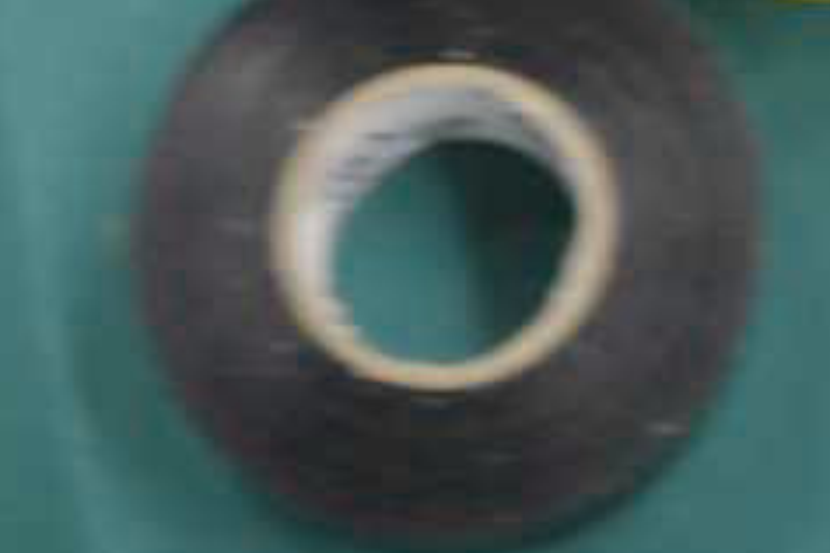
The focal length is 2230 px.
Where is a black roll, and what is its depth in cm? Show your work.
Pixel: (418, 36)
Endpoints: (174, 98), (722, 372)
Size in the image = sqrt((722 - 174)**2 + (372 - 98)**2) = 613 px
Real size ~ 6.9 cm
Depth = focal length * real size / size in the image = 2230 * 6.9 / 613 = 25.1 cm
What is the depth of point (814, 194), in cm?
26.3
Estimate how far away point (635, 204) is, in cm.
24.5
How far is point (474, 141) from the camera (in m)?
0.27
